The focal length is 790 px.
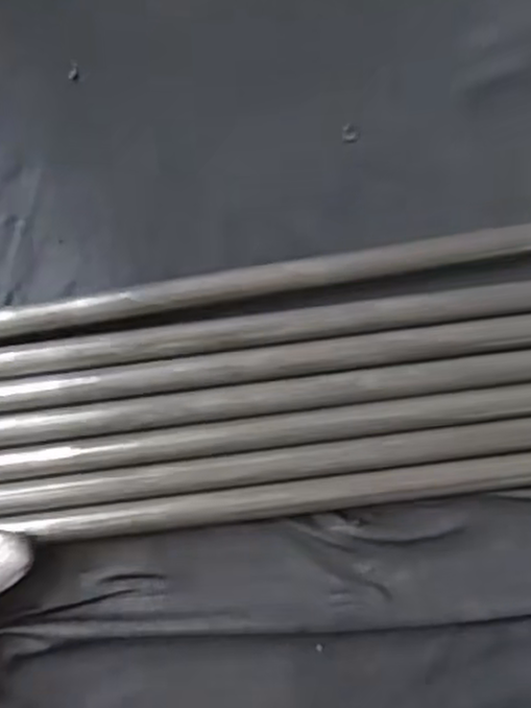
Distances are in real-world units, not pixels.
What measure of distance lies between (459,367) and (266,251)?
0.317 ft

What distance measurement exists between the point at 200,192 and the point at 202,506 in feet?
0.454

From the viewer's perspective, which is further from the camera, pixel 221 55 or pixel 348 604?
pixel 221 55

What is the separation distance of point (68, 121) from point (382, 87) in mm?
140

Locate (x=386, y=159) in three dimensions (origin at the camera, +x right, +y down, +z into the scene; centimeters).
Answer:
(5.3, -8.4, 36.1)

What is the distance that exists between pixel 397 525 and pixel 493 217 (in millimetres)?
139

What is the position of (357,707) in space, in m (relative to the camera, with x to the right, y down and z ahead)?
(0.037, 0.143, 0.307)

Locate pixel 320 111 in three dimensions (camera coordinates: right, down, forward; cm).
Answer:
(2.4, -10.6, 36.4)

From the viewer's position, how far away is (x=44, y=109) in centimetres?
36.5

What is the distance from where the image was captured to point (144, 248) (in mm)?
355

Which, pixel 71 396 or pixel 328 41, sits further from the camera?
pixel 328 41

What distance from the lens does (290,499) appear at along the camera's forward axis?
0.322 meters

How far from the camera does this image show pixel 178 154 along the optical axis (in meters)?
0.362

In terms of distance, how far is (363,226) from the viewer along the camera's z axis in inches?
13.94

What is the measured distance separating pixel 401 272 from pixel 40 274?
6.16 inches

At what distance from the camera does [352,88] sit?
0.366 metres

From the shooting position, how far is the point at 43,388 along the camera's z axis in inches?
12.97

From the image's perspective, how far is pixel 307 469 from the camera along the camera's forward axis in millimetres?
324

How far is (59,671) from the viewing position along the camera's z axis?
310 mm

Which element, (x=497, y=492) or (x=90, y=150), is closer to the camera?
(x=497, y=492)

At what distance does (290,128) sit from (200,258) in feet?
0.229
